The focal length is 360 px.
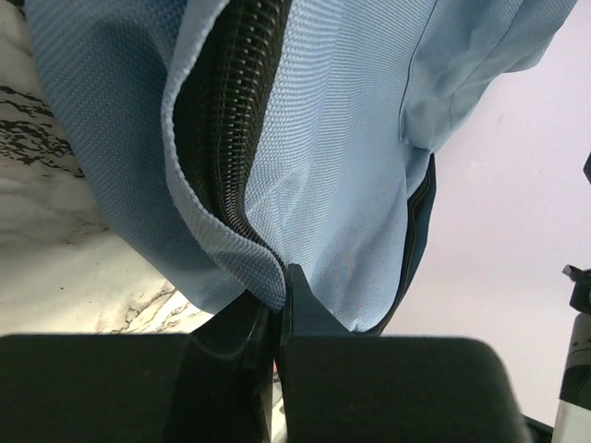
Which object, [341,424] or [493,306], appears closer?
[341,424]

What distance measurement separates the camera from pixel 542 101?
71.8 cm

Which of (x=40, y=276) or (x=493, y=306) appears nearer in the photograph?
(x=40, y=276)

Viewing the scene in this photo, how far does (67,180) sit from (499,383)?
0.11m

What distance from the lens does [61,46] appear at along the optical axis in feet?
0.24

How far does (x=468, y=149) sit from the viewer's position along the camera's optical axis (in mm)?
780

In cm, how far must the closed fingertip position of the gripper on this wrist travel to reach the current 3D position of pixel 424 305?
81.3

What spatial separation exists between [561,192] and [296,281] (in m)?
0.81

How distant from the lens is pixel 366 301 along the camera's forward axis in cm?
22.5

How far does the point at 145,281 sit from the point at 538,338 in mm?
879

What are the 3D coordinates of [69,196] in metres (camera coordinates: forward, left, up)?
(0.102, 0.065, 0.008)

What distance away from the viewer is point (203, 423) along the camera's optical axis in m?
0.04

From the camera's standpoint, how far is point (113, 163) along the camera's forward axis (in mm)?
94

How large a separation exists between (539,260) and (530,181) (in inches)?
6.69

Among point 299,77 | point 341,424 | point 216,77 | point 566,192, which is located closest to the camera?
point 341,424

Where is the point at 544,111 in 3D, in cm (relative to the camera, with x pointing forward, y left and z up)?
(71.9, -49.4, 23.1)

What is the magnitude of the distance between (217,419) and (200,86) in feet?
0.20

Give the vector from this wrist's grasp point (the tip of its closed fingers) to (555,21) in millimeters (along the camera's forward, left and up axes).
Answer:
(70, -164, 144)

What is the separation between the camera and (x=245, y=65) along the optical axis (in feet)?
0.24

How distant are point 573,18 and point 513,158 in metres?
0.27

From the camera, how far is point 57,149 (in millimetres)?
91

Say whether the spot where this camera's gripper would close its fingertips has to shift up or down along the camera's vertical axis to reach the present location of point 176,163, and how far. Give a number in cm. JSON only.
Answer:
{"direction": "up", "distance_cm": 3.3}

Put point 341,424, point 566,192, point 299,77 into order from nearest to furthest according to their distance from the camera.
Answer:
1. point 341,424
2. point 299,77
3. point 566,192

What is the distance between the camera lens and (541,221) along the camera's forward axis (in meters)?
0.75

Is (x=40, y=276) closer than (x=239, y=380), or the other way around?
(x=239, y=380)

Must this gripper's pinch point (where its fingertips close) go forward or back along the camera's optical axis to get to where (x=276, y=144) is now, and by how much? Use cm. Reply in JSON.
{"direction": "back", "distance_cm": 4.5}

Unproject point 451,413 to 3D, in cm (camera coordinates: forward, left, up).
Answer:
(2.9, -1.3, -1.5)
